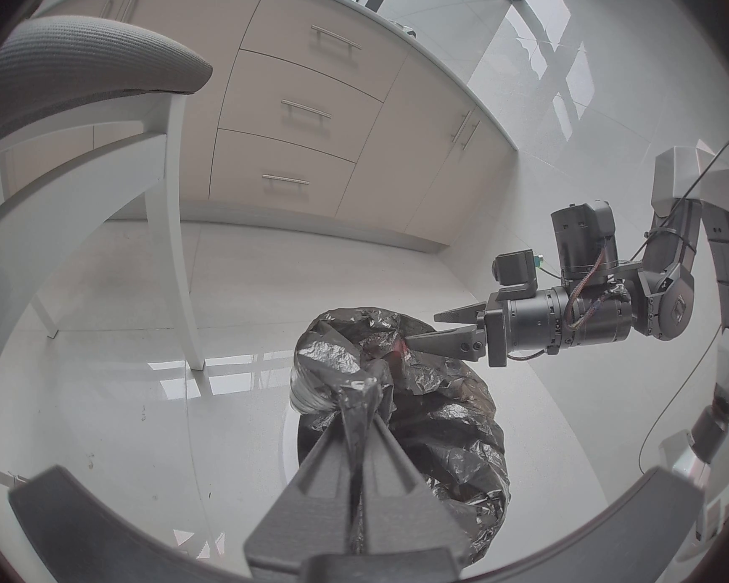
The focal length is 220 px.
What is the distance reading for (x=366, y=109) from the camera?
565mm

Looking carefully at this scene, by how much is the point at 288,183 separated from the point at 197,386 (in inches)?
24.75

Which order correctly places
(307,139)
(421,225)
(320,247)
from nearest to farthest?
(307,139) < (320,247) < (421,225)

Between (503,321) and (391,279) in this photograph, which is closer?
(503,321)

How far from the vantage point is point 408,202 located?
91.5 centimetres

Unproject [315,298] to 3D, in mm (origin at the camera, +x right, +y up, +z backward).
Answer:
(-141, -19, -619)

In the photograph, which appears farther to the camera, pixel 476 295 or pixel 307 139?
pixel 476 295

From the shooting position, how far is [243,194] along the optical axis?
604 millimetres

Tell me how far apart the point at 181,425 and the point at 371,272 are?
0.755 metres

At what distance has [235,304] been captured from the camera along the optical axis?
47.8cm

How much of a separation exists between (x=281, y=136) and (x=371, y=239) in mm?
625

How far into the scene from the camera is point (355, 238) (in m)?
1.014

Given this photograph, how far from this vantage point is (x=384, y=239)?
1091 mm

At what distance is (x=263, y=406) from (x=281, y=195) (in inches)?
24.92

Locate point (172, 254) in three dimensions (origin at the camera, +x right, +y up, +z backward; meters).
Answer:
(-0.198, 0.040, -0.175)

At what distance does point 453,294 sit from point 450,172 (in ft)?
1.904

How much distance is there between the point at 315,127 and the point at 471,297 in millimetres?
1082

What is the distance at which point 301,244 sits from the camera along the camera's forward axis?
79.9 centimetres

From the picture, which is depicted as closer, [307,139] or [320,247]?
[307,139]

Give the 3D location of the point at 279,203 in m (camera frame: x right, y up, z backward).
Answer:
(-0.287, 0.305, -0.684)

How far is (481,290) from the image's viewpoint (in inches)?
44.33

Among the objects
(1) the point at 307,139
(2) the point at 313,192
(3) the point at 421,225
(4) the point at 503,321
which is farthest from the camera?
(3) the point at 421,225

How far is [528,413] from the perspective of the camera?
63.3 cm
